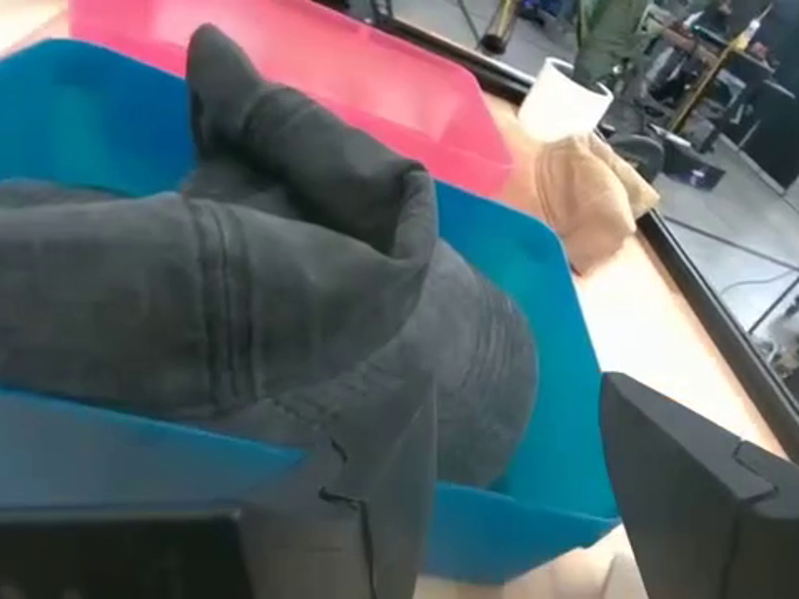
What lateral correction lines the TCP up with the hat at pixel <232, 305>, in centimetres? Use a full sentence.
The side-to-side move that centers the gripper on the hat at pixel <232, 305> is 7.1 cm left.
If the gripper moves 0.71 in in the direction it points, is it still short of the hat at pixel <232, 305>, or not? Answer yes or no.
yes
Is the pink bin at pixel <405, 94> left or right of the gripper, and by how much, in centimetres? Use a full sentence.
To be in line with the pink bin at pixel <405, 94>, the fingertips should slide 7.2 cm left.
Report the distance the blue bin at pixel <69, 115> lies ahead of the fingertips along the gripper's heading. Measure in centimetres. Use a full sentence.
The blue bin at pixel <69, 115> lies ahead of the gripper tips, along the gripper axis, by 14.6 cm.
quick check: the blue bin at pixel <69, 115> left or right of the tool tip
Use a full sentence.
To center on the blue bin at pixel <69, 115>, the arm must translate left.
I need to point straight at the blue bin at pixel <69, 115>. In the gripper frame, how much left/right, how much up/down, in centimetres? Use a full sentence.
The in-plane displacement from the gripper axis to the blue bin at pixel <69, 115> amounts to 18.4 cm left and 5.1 cm up.
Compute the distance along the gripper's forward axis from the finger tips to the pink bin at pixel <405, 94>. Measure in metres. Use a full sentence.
The forward distance from the fingertips along the gripper's axis to the pink bin at pixel <405, 94> is 0.421 m.
